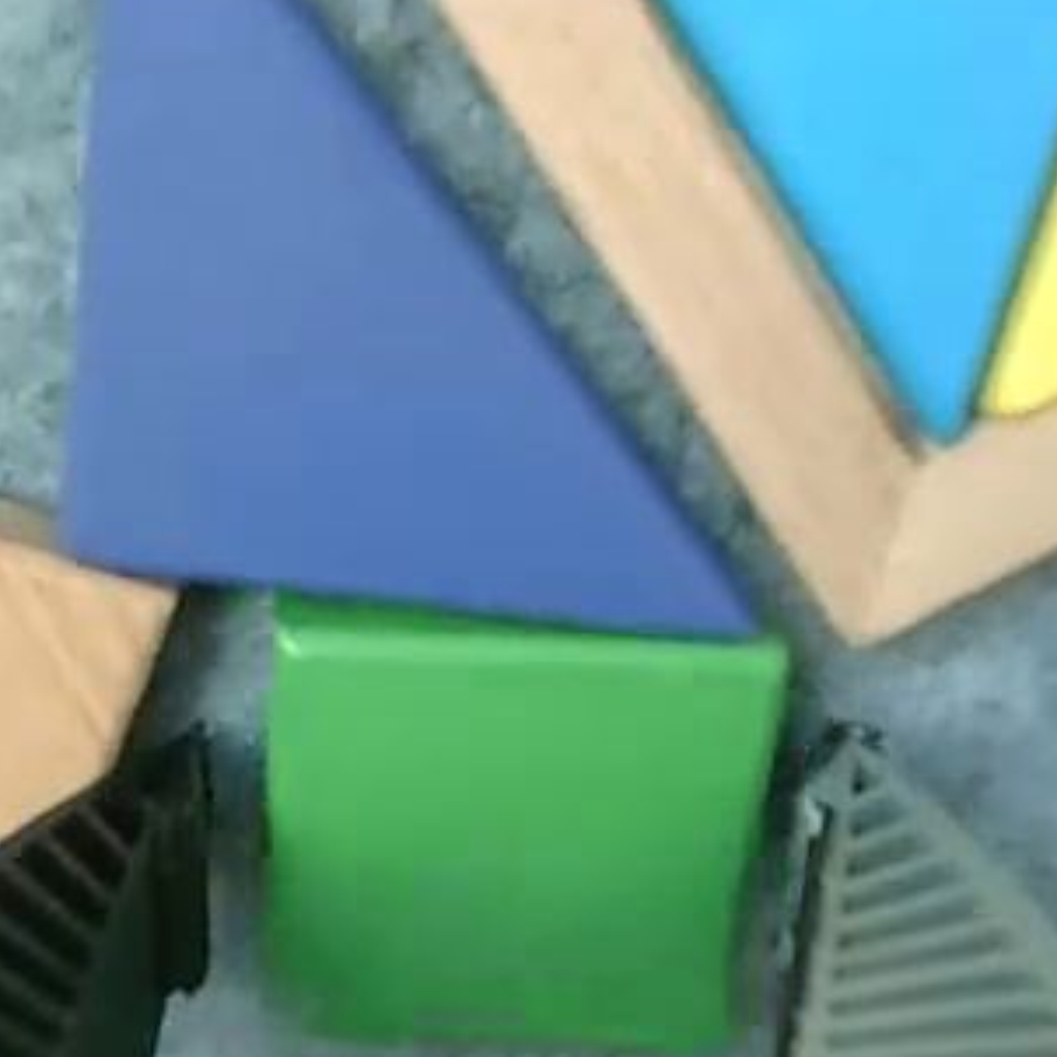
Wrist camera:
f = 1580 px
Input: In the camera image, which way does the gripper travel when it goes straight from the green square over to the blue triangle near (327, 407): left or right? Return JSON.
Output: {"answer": "left"}
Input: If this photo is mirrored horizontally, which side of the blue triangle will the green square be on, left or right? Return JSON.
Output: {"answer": "left"}
